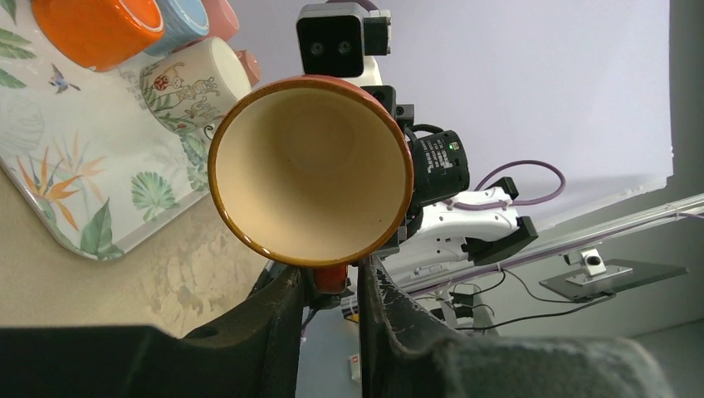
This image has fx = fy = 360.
**Turn the image upside down: which of the white floral mug at (194, 84) or the orange mug at (311, 165) would now appear lower?**
The white floral mug.

**If the orange mug at (311, 165) tows the white floral mug at (194, 84) behind it, which way is the pair heading in the image, right or left?**
Right.

**If the white floral mug at (194, 84) were pushed toward the right edge of the photo, would it get horizontally farther from the orange mug at (311, 165)?**
No.

**With two side-by-side cameras at this spot, which would have the smaller pixel offset between views: the orange mug at (311, 165) or the white floral mug at (194, 84)?**
The white floral mug.

